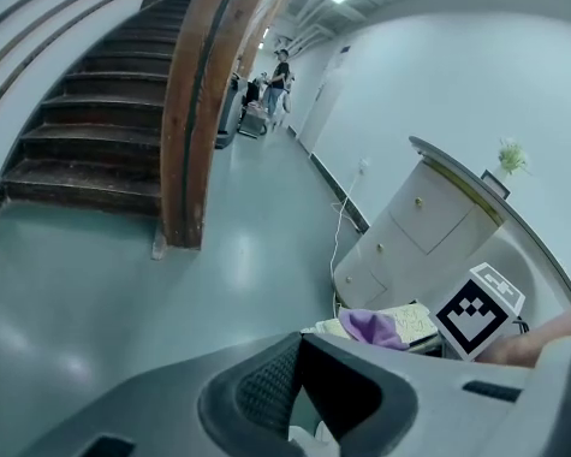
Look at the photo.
pixel (182, 178) depth value: 55.8 cm.
estimated 3D distance, the seat at (417, 324) to the curved white cabinet at (427, 219): 34.2 cm.
pixel (190, 322) or the seat at (417, 324) nearer camera: The seat at (417, 324).
camera-to-curved white cabinet at (427, 219) distance: 49.0 cm.
pixel (272, 143) camera range: 257.1 cm.
